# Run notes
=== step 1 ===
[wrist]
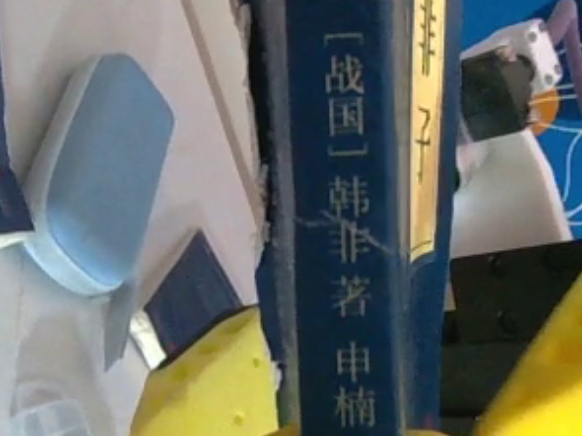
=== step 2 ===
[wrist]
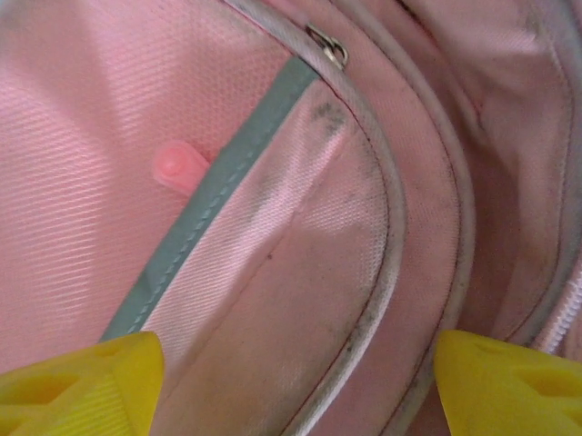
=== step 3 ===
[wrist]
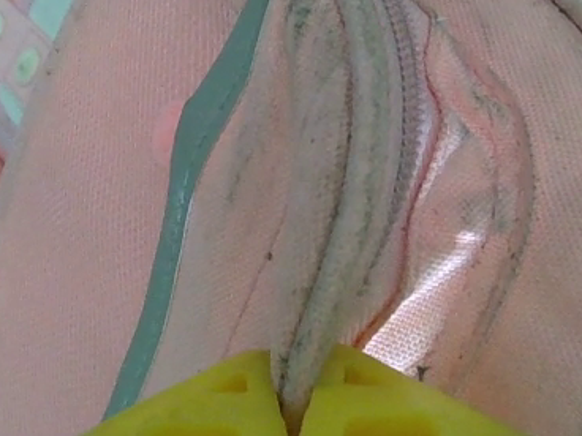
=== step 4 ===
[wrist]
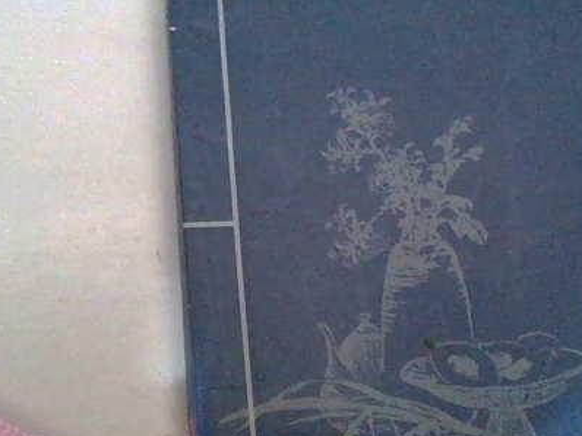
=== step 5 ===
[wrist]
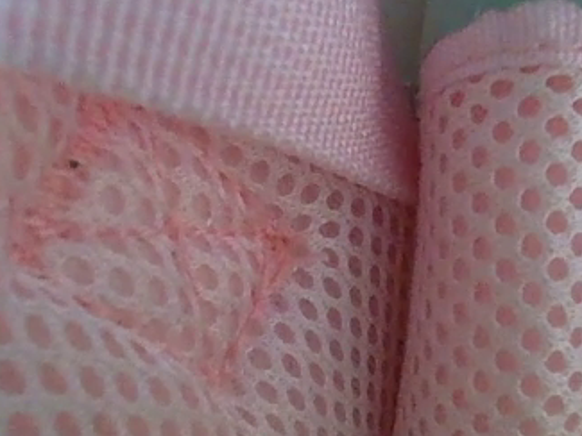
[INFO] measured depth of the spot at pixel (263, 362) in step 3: 89 mm
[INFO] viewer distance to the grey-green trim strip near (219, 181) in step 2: 92 mm
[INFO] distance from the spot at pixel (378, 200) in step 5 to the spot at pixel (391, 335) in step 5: 17 mm
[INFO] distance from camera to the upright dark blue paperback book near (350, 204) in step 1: 59 mm
